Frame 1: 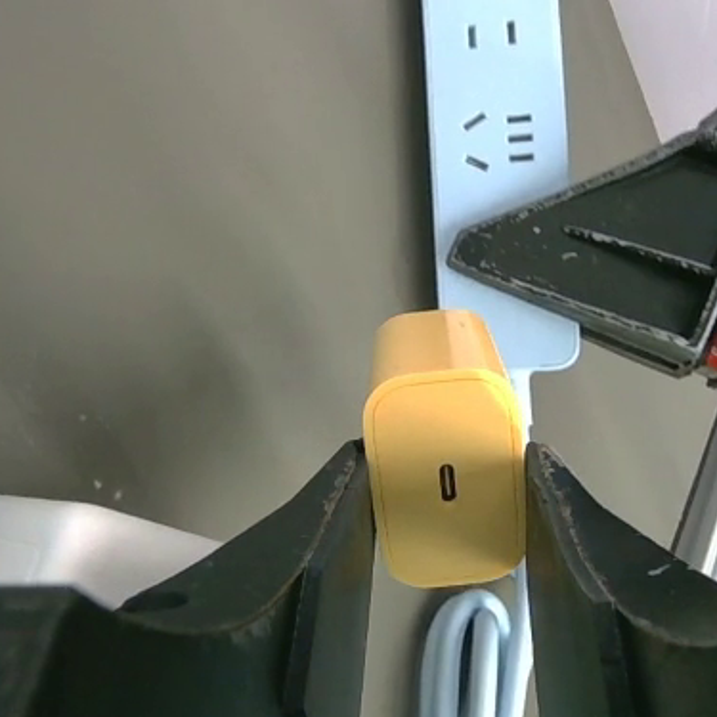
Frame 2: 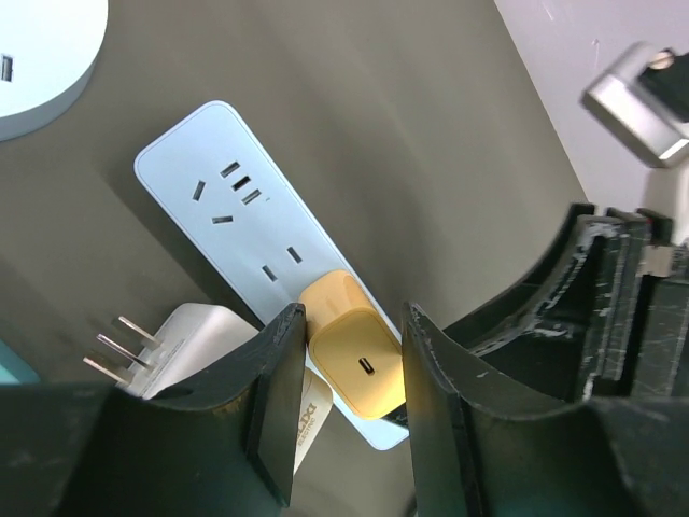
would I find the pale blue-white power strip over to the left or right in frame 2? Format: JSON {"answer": "left"}
